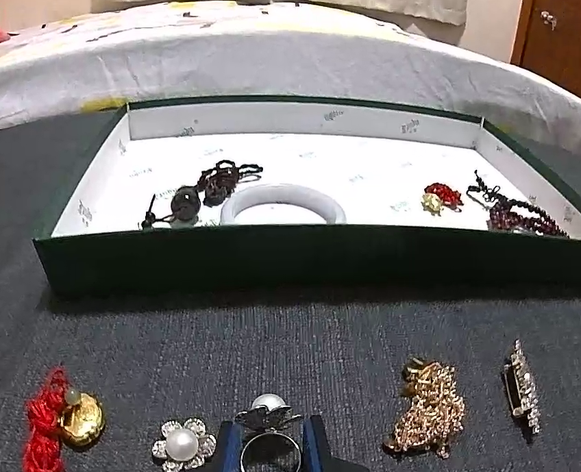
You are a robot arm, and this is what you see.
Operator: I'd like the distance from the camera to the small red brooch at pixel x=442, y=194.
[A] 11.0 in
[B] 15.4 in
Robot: [A]
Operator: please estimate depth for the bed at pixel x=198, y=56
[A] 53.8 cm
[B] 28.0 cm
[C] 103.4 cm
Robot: [A]
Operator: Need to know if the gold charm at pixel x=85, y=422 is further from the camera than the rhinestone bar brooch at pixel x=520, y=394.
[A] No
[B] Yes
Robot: [A]
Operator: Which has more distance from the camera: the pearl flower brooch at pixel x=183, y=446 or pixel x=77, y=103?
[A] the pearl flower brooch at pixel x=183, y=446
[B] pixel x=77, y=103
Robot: [B]
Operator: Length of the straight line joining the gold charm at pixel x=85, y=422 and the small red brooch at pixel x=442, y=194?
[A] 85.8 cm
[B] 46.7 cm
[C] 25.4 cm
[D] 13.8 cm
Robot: [C]
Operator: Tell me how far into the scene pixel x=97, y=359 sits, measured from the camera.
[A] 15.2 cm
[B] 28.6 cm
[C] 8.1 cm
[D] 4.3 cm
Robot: [A]
